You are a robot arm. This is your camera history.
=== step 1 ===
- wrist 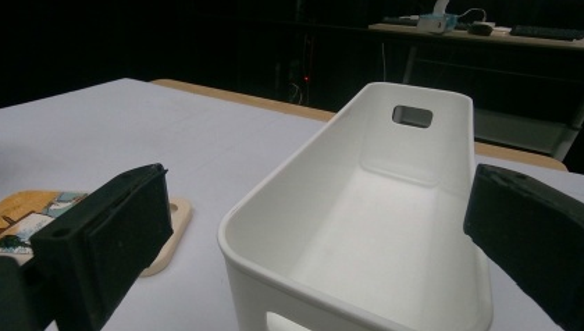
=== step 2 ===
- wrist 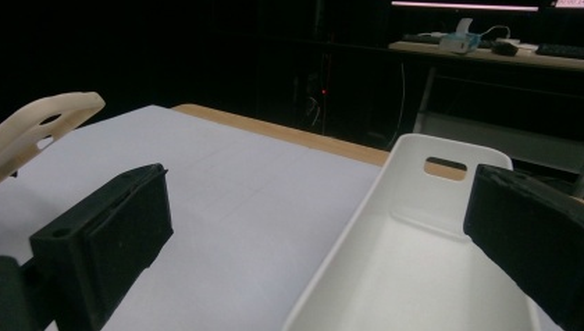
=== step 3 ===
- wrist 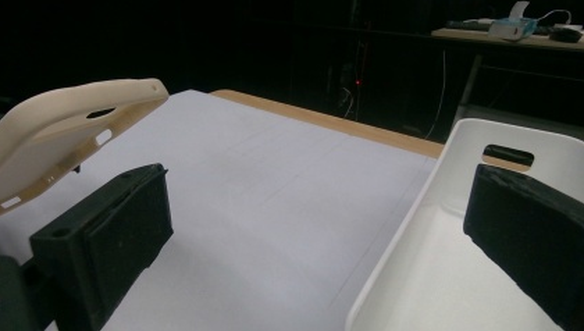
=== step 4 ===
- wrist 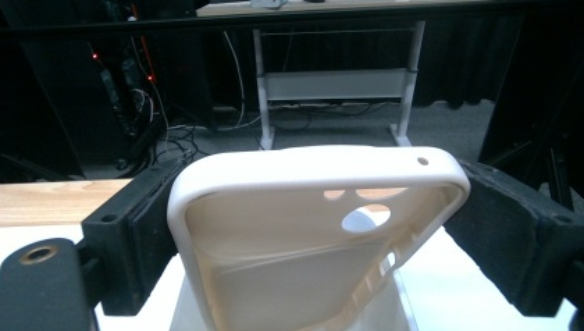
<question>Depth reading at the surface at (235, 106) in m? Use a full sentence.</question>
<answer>The camera sees the surface at (235, 106) at a depth of 1.791 m.</answer>
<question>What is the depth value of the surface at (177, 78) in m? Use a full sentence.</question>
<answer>The photo places the surface at (177, 78) at a depth of 1.696 m.</answer>
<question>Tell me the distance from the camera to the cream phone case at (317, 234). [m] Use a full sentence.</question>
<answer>The camera is separated from the cream phone case at (317, 234) by 0.096 m.</answer>
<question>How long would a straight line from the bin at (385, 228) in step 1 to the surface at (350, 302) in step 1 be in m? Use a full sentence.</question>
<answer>The straight-line distance between the bin at (385, 228) in step 1 and the surface at (350, 302) in step 1 is 0.086 m.</answer>
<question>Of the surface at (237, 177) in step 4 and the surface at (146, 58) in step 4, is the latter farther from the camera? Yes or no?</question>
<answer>Yes</answer>
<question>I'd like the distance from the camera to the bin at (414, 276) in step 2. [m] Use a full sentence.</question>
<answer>The distance from the camera to the bin at (414, 276) in step 2 comes out to 0.272 m.</answer>
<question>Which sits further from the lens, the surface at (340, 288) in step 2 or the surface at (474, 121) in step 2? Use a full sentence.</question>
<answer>Comparing the surface at (474, 121) in step 2 with the surface at (340, 288) in step 2, the object at greater depth is the surface at (474, 121) in step 2.</answer>
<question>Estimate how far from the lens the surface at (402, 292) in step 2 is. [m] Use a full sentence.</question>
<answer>As far as I can tell, the surface at (402, 292) in step 2 is 0.257 m from the camera.</answer>
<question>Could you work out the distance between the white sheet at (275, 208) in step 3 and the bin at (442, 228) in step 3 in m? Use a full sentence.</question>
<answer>The estimated distance from the bin at (442, 228) in step 3 to the white sheet at (275, 208) in step 3 is 0.167 m.</answer>
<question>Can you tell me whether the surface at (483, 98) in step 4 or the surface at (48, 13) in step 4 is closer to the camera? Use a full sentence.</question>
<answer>Weighing the surface at (483, 98) in step 4 against the surface at (48, 13) in step 4 for camera distance, the nearer is the surface at (48, 13) in step 4.</answer>
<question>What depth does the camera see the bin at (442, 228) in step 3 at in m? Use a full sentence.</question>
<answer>The bin at (442, 228) in step 3 sits 0.294 m from the camera.</answer>
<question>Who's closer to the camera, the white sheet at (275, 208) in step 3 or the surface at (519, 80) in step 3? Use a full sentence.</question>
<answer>Comparing the white sheet at (275, 208) in step 3 and the surface at (519, 80) in step 3, the smaller distance from the camera belongs to the white sheet at (275, 208) in step 3.</answer>
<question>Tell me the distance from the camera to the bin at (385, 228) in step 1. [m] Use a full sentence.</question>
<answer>The bin at (385, 228) in step 1 is at a depth of 0.264 m.</answer>
